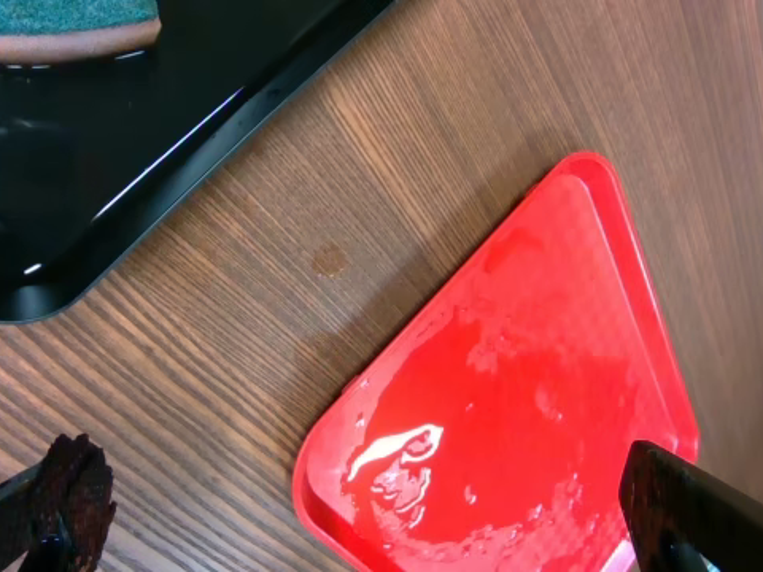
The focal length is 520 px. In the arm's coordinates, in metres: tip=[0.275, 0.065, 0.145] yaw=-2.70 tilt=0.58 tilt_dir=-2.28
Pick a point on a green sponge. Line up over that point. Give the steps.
Green sponge: at (64, 29)
Going straight down, the gripper lands at: (177, 290)
Error right in the picture ≈ -0.035 m
Error up in the picture ≈ 0.096 m
Picture right, in the arm's axes = (cos(yaw), sin(yaw)) = (cos(-2.70), sin(-2.70)) = (-0.904, -0.427)
Picture up, in the arm's axes = (-sin(yaw), cos(yaw)) = (0.427, -0.904)
Move = error right × picture right + error up × picture up = -0.035 × (-0.904, -0.427) + 0.096 × (0.427, -0.904) = (0.073, -0.072) m
New position = tip + move = (0.275, 0.065) + (0.073, -0.072) = (0.348, -0.007) m
Length of the move = √(0.073² + (-0.072)²) = 0.103 m
Lined up before the move (within 0.02 m)? 0.103 ≥ 0.02, so no
